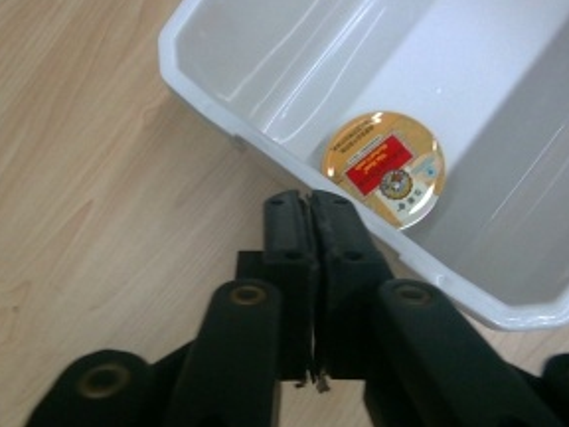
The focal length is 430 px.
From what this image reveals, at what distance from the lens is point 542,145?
26.8cm

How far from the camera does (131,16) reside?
0.317 metres

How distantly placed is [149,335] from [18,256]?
11.4cm

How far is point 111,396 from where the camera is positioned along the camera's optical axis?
0.177ft

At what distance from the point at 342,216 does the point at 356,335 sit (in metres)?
0.033

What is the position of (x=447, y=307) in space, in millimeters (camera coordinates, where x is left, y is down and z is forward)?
(-27, 16, 73)

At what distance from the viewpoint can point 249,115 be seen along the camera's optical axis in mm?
283

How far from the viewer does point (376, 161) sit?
248mm

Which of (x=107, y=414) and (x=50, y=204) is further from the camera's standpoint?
(x=50, y=204)

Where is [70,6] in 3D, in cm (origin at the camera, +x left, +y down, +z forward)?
(16.8, -16.1, 32.6)

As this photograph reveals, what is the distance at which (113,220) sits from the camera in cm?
29.3

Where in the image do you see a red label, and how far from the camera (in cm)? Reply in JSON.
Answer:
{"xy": [384, 167], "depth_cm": 24.6}

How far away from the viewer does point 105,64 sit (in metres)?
0.313

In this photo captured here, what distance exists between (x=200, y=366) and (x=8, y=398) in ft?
0.998

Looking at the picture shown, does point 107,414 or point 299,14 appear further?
point 299,14

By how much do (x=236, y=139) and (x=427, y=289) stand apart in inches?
4.05

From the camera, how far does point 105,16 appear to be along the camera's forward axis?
12.60 inches

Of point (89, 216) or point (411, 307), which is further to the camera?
point (89, 216)
